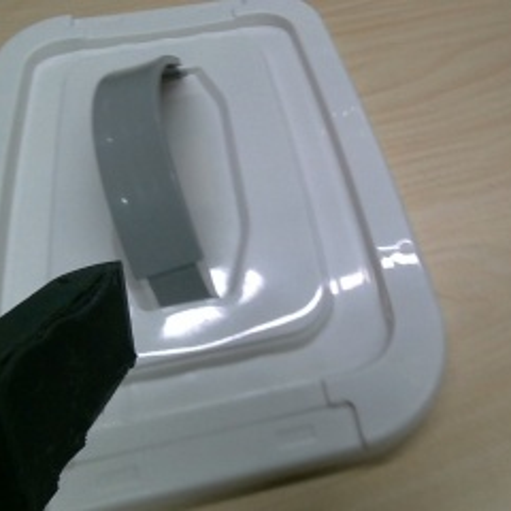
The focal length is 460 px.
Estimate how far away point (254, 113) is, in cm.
21.4
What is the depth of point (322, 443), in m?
0.142
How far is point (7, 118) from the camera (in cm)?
20.9
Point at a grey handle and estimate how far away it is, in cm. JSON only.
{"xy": [143, 182], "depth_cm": 15.2}
